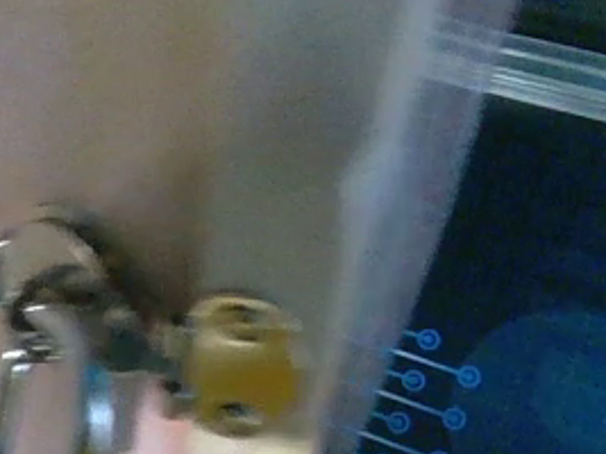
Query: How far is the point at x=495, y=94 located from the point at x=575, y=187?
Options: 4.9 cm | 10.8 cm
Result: 10.8 cm
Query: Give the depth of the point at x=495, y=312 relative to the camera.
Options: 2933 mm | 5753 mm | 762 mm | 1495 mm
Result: 762 mm
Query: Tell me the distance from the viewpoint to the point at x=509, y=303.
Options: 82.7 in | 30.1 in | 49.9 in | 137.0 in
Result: 30.1 in
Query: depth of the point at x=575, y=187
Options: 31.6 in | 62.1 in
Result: 31.6 in
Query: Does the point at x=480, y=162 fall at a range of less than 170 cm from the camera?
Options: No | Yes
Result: Yes
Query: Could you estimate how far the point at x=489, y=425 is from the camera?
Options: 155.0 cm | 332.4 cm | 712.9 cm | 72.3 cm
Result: 72.3 cm
